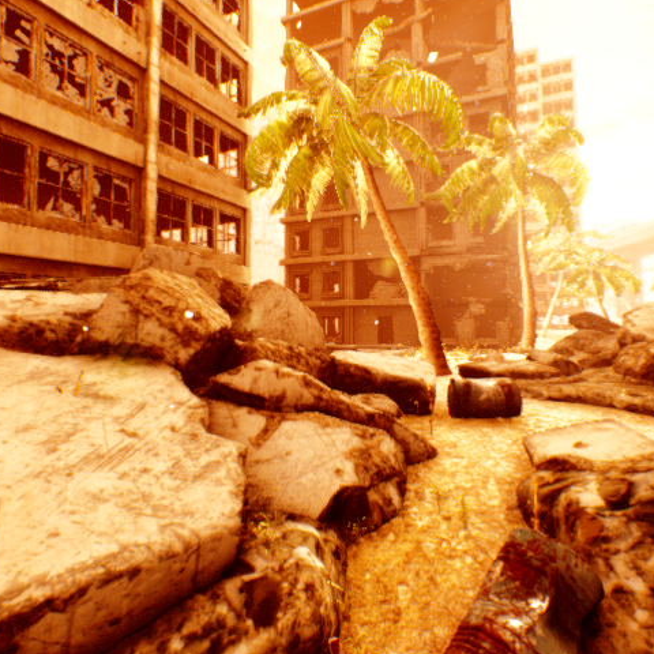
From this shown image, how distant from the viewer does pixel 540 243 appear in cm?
5082

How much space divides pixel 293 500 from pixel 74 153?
10.8 metres

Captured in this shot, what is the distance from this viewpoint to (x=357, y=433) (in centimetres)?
444

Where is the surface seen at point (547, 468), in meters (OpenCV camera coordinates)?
(2.03, 1.27, 4.12)

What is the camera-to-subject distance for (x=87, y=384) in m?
4.36

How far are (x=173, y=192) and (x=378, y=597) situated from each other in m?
13.2

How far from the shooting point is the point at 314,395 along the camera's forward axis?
4950 mm

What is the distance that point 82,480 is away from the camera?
2998mm

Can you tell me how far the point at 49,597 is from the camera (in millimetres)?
2225

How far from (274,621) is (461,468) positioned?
2.61m

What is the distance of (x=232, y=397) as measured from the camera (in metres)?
4.94

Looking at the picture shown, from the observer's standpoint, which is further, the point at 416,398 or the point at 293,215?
the point at 293,215

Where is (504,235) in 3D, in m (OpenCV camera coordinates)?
(12.23, -6.42, 29.32)

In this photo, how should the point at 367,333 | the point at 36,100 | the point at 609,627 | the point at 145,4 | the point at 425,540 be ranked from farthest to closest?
the point at 367,333, the point at 145,4, the point at 36,100, the point at 425,540, the point at 609,627

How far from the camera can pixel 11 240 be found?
9353mm

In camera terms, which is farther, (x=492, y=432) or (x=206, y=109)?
(x=206, y=109)

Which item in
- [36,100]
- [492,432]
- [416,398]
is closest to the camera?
[492,432]

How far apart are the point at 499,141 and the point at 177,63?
530 inches

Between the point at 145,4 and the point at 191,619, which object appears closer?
the point at 191,619

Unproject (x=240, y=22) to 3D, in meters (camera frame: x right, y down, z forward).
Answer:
(-3.50, -12.40, 16.64)

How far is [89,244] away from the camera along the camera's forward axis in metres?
11.0

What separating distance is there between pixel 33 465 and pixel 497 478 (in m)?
3.86

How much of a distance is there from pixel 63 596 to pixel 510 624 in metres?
2.21
